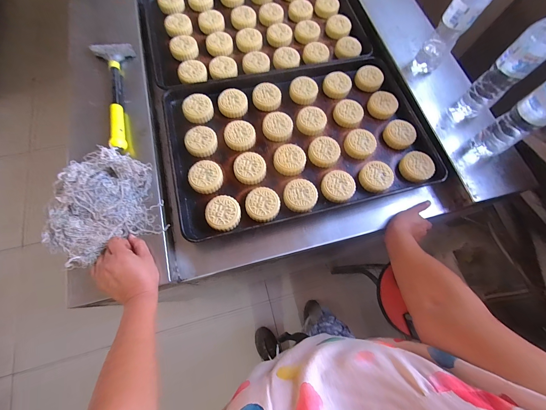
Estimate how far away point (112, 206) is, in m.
0.427
